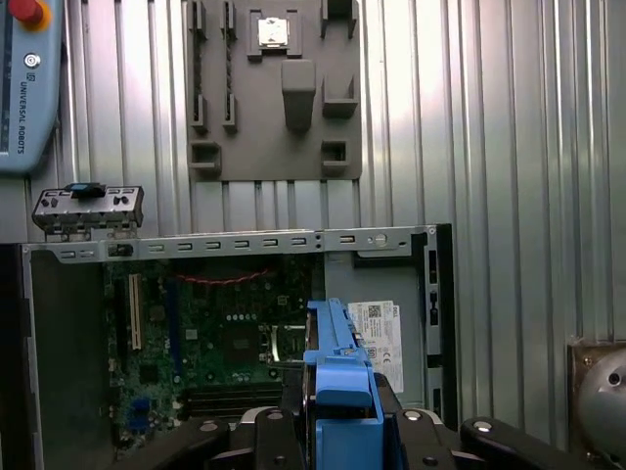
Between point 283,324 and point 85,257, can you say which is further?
point 283,324

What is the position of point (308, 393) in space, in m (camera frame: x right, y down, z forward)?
(-0.001, 0.051, 0.129)

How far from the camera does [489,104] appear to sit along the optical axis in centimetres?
48.1

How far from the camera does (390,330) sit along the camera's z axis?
0.319 metres

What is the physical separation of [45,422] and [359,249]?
0.293 meters

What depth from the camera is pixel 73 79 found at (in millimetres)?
464

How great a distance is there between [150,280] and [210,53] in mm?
278

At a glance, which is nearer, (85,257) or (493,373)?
(85,257)

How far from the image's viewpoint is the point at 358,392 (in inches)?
4.61

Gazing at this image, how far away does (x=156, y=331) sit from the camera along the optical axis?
45.2 cm

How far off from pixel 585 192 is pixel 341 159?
0.317 metres

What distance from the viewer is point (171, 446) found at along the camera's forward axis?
9.4 cm

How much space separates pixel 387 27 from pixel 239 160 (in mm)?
246

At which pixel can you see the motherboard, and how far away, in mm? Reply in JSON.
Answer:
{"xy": [216, 334], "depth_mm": 455}

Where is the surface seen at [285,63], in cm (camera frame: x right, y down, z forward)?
(-2.4, -14.9, 32.5)

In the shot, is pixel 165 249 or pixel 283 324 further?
pixel 283 324

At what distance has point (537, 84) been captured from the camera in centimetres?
48.2

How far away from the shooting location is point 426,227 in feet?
1.016
